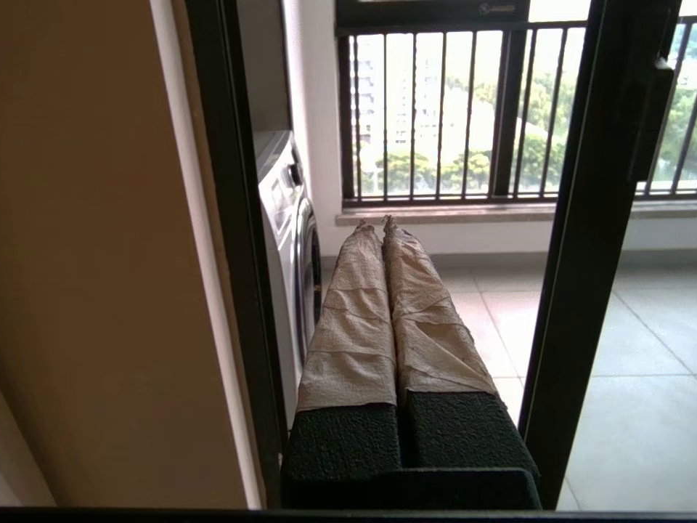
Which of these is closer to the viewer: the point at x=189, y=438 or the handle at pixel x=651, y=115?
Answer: handle at pixel x=651, y=115
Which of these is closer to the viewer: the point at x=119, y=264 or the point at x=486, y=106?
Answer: point at x=119, y=264
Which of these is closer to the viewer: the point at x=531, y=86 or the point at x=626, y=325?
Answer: point at x=626, y=325
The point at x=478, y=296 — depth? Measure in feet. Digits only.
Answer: 7.9
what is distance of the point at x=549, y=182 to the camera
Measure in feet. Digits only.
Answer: 9.0
